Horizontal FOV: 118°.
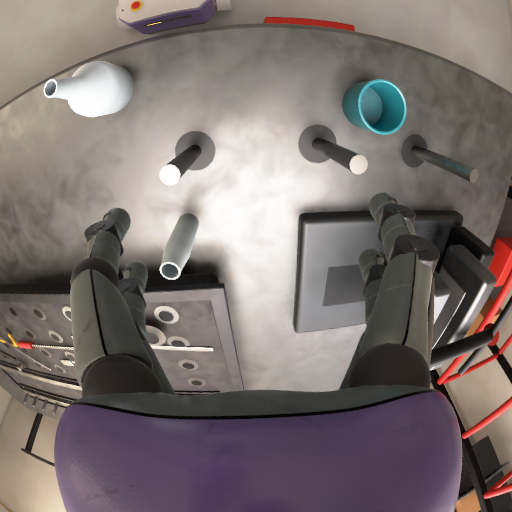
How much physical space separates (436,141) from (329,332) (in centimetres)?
48.5

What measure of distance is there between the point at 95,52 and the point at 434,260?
1372mm

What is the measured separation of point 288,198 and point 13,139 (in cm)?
53.2

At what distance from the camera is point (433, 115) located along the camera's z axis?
304 mm

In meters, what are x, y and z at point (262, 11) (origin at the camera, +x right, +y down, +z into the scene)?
(0.027, -1.025, 0.683)

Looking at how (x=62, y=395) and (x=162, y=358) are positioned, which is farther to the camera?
(x=62, y=395)

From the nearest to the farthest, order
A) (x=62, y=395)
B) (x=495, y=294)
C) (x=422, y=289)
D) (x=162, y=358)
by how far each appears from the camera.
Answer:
1. (x=422, y=289)
2. (x=162, y=358)
3. (x=62, y=395)
4. (x=495, y=294)

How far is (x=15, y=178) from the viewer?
0.308 meters

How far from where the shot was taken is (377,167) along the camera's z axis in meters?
0.359

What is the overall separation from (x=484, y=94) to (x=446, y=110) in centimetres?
13.2

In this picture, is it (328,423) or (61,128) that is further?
(61,128)

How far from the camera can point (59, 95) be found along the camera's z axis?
6.35 inches

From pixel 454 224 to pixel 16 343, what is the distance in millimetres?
1199

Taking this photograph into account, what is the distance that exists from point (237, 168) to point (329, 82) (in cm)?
19.1

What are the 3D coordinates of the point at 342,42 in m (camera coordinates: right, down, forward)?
(0.124, -0.307, 0.249)

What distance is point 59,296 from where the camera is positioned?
37.3cm

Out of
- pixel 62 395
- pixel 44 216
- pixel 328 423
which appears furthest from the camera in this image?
pixel 62 395

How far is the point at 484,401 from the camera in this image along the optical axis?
1.219 meters

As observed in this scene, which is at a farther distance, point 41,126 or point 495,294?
point 495,294

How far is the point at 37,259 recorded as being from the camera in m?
0.410

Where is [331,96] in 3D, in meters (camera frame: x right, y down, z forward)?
(0.109, -0.231, 0.298)

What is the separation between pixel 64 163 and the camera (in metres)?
0.315

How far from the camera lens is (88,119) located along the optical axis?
0.931ft
